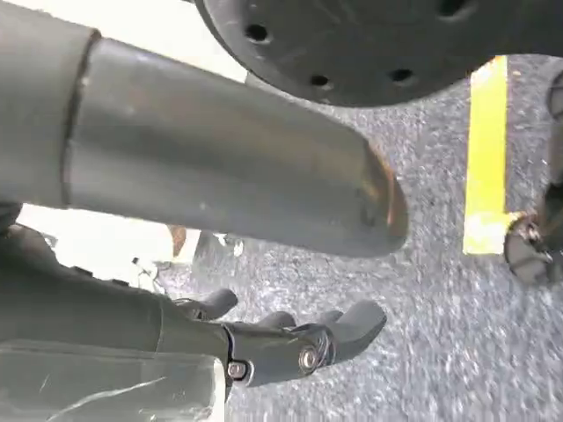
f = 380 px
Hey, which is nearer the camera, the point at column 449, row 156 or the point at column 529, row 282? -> point at column 529, row 282
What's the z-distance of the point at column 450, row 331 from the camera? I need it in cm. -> 62.7
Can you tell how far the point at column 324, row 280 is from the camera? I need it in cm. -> 87.2
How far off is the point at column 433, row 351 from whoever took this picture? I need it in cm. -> 63.8
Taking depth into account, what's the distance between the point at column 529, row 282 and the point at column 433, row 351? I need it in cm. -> 18.9
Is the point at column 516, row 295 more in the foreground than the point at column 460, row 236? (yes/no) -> Yes.
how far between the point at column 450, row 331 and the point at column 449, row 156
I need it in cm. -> 32.5
